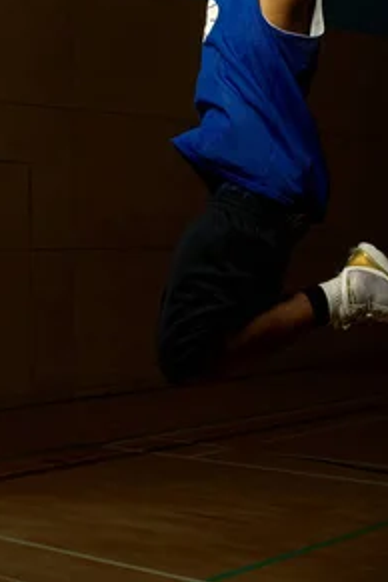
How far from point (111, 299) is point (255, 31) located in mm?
4932

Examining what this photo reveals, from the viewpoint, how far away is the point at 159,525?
180 inches

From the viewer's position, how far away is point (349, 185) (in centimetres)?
935

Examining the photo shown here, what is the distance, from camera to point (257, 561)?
13.3 feet

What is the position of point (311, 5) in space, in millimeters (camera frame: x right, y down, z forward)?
(297, -726, 2987)

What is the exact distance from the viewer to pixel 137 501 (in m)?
4.97

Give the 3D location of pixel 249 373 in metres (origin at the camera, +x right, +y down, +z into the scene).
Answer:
(0.39, 0.58, 8.63)

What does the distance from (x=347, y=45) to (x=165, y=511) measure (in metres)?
5.50

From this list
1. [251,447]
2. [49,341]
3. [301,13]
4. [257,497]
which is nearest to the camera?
[301,13]

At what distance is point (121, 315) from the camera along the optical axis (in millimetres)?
7861

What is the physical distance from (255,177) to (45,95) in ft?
15.1

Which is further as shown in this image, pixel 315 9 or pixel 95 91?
pixel 95 91

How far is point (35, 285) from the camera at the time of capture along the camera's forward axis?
7.37m

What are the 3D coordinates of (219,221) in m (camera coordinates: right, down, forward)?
(0.06, -0.18, 3.00)

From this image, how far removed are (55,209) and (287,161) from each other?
4.59 meters

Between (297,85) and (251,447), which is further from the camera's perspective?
(251,447)

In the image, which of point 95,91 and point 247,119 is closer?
point 247,119

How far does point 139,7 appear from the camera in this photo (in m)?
7.86

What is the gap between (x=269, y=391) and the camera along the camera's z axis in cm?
813

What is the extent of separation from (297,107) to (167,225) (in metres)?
5.12

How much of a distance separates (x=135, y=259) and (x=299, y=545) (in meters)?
3.91

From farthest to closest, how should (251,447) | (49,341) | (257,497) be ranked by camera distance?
(49,341)
(251,447)
(257,497)

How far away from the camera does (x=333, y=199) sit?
921cm
